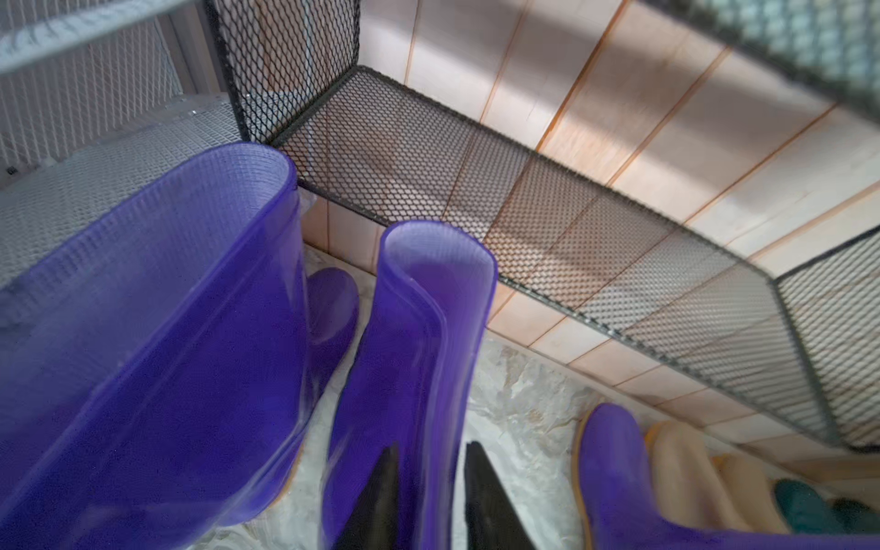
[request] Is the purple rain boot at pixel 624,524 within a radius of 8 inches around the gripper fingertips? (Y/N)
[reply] N
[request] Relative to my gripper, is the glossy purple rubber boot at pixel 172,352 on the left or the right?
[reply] The answer is left.
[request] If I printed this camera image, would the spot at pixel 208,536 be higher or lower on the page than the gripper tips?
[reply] The spot at pixel 208,536 is lower in the camera image.
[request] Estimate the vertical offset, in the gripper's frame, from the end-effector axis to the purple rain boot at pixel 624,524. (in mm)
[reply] Move the gripper 232 millimeters down.
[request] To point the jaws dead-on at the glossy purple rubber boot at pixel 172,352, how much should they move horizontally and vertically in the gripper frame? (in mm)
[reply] Shift 79 millimeters left and 28 millimeters up.
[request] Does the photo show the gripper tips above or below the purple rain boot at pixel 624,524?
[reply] The gripper tips appear above the purple rain boot at pixel 624,524 in the photo.
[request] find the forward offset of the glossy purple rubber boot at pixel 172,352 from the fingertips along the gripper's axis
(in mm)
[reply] Close to 12 millimeters.
